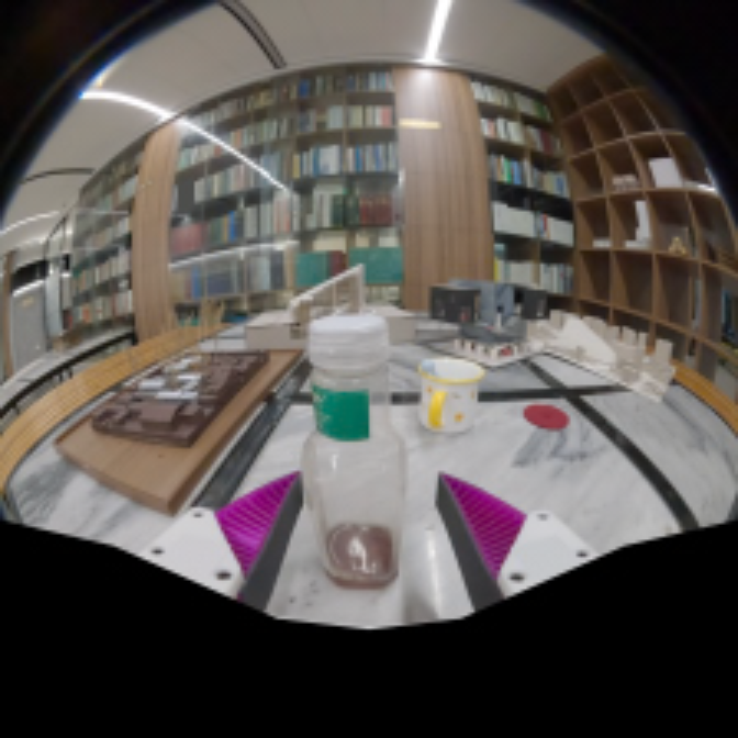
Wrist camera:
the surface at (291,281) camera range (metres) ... 2.29
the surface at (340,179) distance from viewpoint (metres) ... 2.00
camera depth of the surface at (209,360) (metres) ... 0.63
